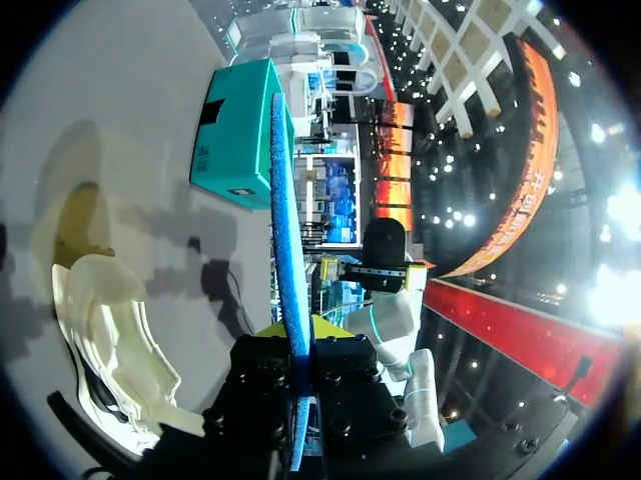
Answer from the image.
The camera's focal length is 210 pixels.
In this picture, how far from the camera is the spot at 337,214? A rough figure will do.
626 centimetres
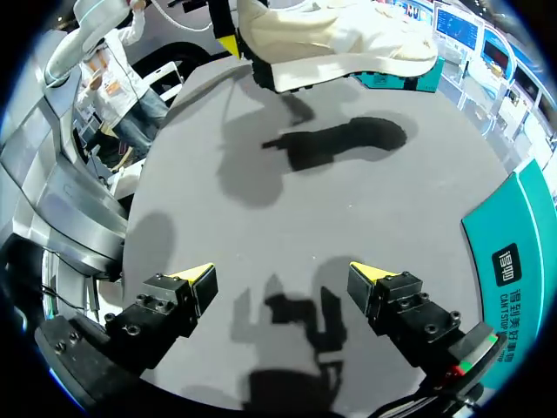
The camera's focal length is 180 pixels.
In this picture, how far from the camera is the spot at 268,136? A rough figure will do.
34 centimetres
